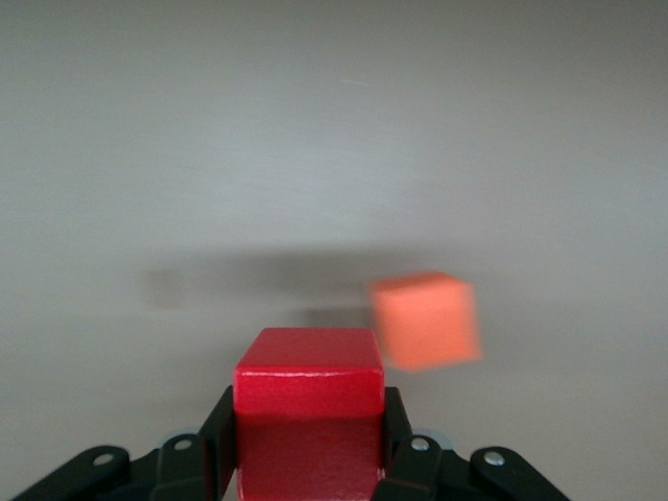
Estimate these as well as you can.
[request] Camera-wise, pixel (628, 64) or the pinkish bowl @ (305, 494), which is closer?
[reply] Not in the image
[request] Does this frame include the red block?
[reply] Yes
